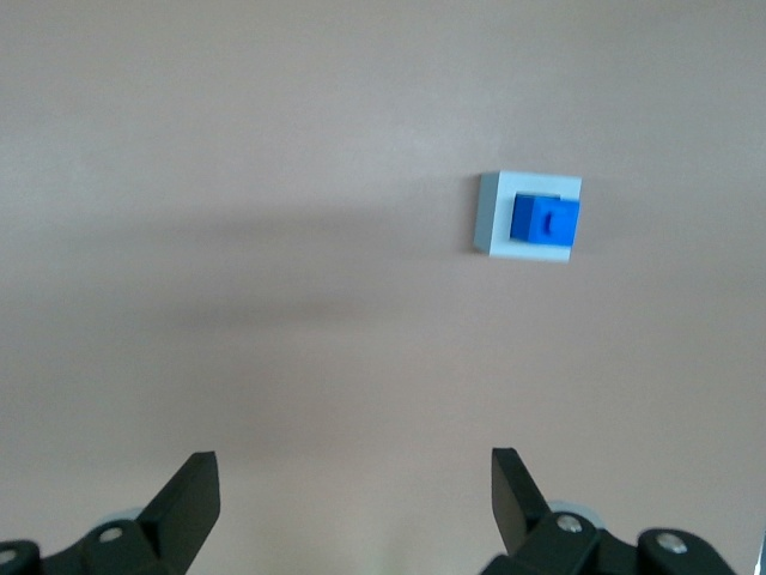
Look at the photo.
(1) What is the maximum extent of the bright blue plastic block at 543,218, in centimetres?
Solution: 7 centimetres
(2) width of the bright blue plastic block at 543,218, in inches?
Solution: 2 inches
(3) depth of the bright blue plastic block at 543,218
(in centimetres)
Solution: 45 centimetres
